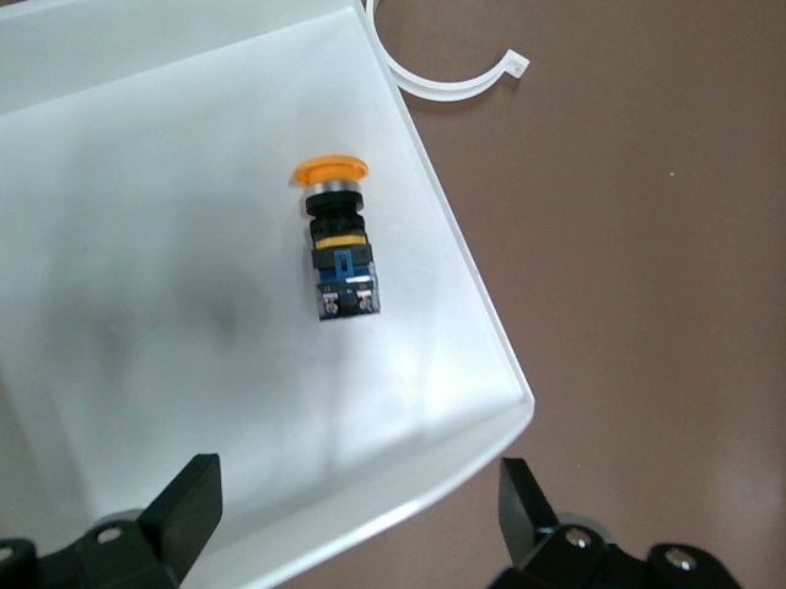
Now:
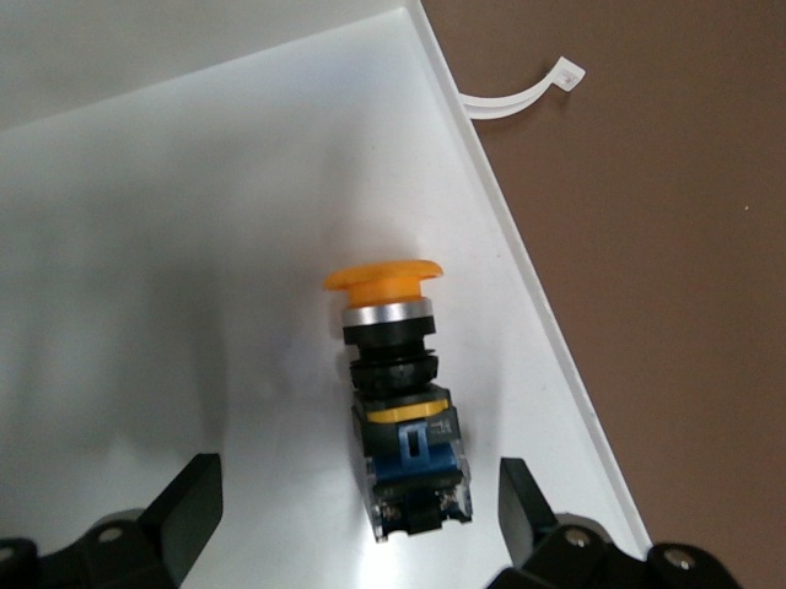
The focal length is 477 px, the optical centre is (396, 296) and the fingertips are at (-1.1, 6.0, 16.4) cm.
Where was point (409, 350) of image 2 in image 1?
[342, 211]
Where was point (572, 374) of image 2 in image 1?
[464, 248]
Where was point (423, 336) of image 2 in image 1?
[351, 203]
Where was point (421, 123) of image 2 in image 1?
[363, 83]
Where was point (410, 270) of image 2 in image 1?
[345, 161]
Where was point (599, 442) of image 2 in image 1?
[481, 290]
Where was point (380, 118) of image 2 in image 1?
[335, 80]
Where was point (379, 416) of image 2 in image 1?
[322, 243]
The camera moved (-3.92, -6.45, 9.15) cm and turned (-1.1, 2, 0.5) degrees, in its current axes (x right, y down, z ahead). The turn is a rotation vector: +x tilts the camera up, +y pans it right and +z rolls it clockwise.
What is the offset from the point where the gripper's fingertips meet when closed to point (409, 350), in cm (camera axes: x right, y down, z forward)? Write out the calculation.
Match in image 1: (342, 211)
Lens distortion: small
Corrected for the turn = (342, 211) rotated by (1.1, -2, -0.5) degrees = (324, 202)
Parallax in y = 202 - 350 = -148 px
Pixels from centre = 202 - 296 = -94 px
Depth = (focal length * move down - pixels from centre * move ahead) / parallax = (477 * (-6.45) - (-94) * 9.15) / (-148) = (-3076.65 - (-860.1)) / (-148) = -2216.55 / (-148) = 15.0 cm
Right of the camera = (x - centre x) * depth / focal length = (409 - 396) * 15.0 / 477 = 0.4 cm
Down from the camera = (y - centre y) * depth / focal length = (350 - 296) * 15.0 / 477 = 1.7 cm
Offset = (right, down, depth) - fingertips = (0.4, 1.7, 15.0) - (-1.1, 6.0, 16.4) = (1.5, -4.3, -1.4) cm
Is that point where the fingertips would close? no
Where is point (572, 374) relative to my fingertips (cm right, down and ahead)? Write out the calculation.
Match in image 1: (464, 248)
Lens distortion: small
Corrected for the turn = (464, 248) rotated by (1.1, -2, -0.5) degrees = (447, 238)
Parallax in y = 238 - 374 = -136 px
Pixels from centre = 238 - 296 = -58 px
Depth = (focal length * move down - pixels from centre * move ahead) / parallax = (477 * (-6.45) - (-58) * 9.15) / (-136) = (-3076.65 - (-530.7)) / (-136) = -2545.95 / (-136) = 18.7 cm
Right of the camera = (x - centre x) * depth / focal length = (572 - 396) * 18.7 / 477 = 6.9 cm
Down from the camera = (y - centre y) * depth / focal length = (374 - 296) * 18.7 / 477 = 3.1 cm
Offset = (right, down, depth) - fingertips = (6.9, 3.1, 18.7) - (-1.1, 6.0, 16.4) = (8.0, -2.9, 2.3) cm
Is that point where the fingertips would close? no
